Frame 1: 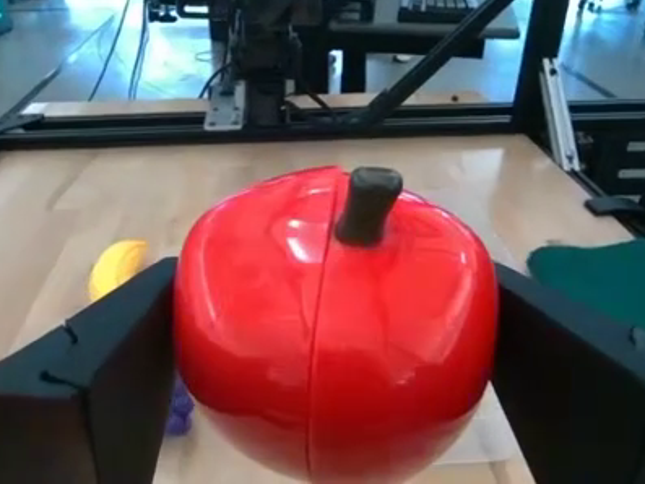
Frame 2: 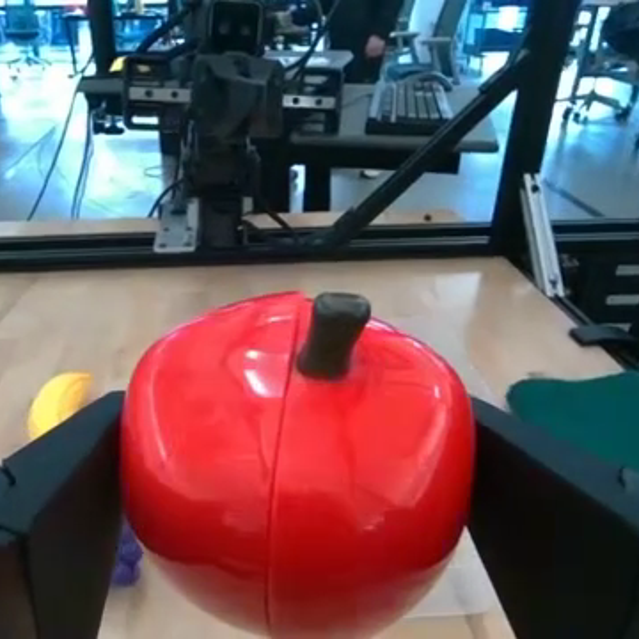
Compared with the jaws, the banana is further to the left in the image.
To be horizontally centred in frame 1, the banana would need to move right.
